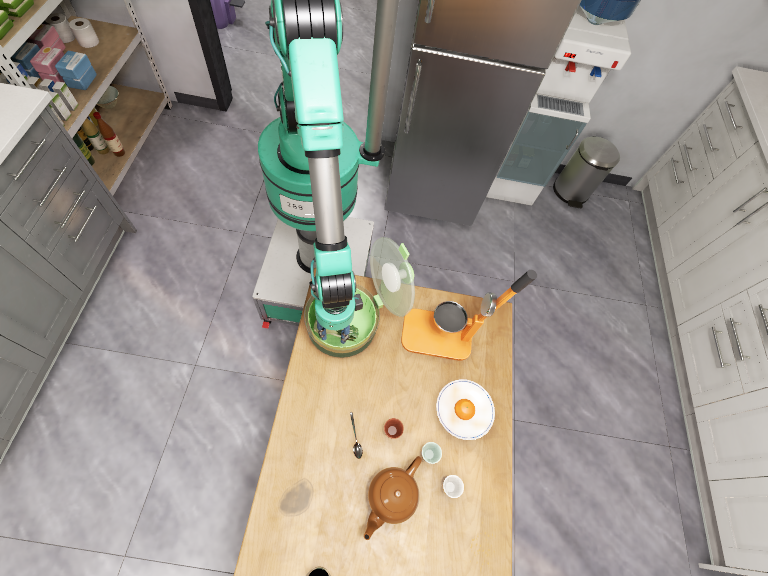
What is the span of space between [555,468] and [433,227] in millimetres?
1462

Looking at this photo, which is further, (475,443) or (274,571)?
(475,443)

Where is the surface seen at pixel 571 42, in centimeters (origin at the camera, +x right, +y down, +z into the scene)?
(81.3, -106.4, 183.2)

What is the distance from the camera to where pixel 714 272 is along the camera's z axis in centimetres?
210.6

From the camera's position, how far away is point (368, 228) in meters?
2.163

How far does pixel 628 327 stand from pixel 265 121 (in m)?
2.630

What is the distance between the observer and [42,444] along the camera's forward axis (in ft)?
6.049

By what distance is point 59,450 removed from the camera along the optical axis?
1840 millimetres

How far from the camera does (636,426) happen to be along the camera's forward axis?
2159mm

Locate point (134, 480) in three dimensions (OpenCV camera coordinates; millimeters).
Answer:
(-1073, 828, 1817)

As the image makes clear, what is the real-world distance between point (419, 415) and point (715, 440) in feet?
5.098

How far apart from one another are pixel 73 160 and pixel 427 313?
1.652 m

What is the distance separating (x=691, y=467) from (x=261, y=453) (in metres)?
2.090

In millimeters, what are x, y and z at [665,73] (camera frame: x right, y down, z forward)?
(1489, -1134, 2235)

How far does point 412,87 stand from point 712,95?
1.771 metres

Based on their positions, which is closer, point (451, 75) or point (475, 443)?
point (475, 443)

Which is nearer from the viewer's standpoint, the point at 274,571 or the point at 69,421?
the point at 274,571

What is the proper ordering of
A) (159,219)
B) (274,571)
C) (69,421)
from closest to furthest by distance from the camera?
(274,571)
(69,421)
(159,219)

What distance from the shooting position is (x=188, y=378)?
6.683 ft

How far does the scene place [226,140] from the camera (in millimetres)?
2757

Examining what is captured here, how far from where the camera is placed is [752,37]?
202.7 centimetres

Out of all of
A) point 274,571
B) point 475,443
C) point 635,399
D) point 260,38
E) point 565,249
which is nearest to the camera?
point 274,571

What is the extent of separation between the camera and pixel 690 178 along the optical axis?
2384 millimetres
